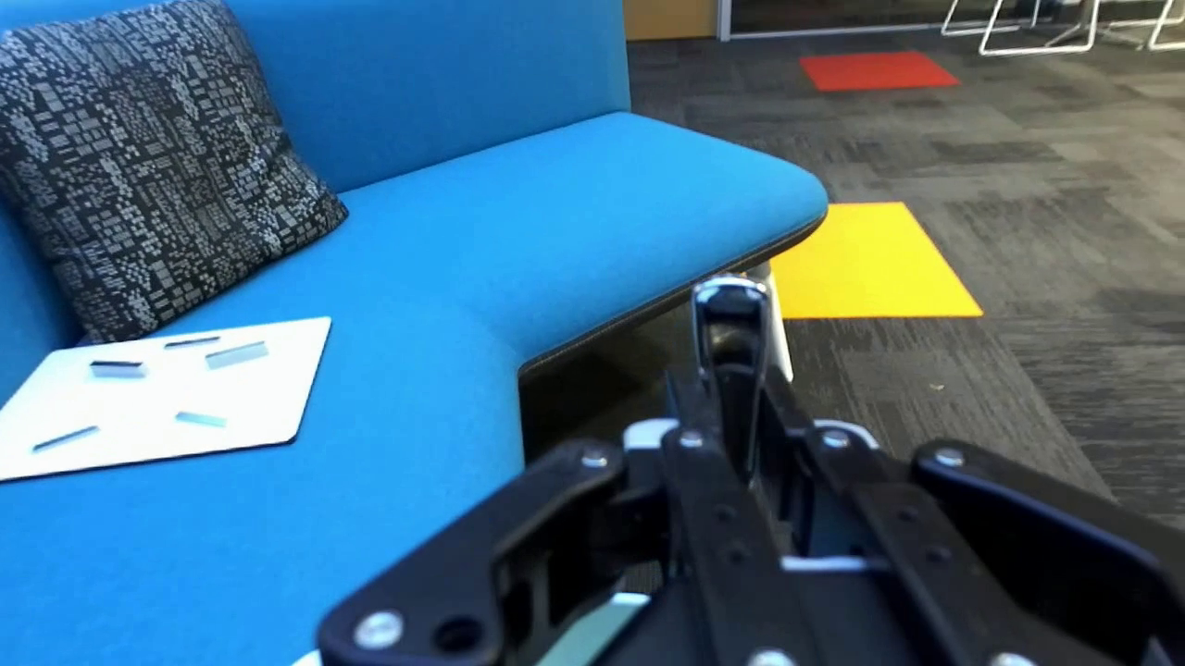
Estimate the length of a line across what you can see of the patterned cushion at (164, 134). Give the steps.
Real size ≈ 34.5 cm
Edges: (20, 217), (262, 78)
Size in pixels = √((262 − 20)² + (217 − 78)²) = 279 px
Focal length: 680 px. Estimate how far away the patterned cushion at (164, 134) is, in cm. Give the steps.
Distance from the camera = focal length × real size ÷ size in pixels = 680 × 34.5 ÷ 279 = 84.1 cm
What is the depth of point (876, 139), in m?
2.55
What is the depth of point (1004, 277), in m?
1.69
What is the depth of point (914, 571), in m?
0.09
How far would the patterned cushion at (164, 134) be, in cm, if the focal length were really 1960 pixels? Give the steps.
Distance from the camera = focal length × real size ÷ size in pixels = 1960 × 34.5 ÷ 279 = 242.4 cm
